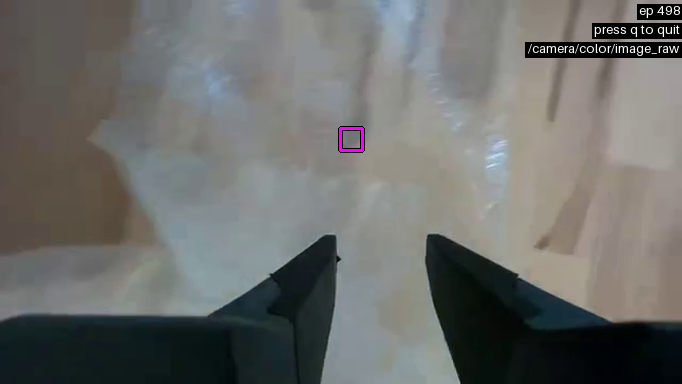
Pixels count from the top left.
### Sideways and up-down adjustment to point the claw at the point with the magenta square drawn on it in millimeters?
left by 5 millimeters, up by 5 millimeters

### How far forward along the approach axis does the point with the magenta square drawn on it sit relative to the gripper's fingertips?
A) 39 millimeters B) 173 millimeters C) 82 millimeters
B

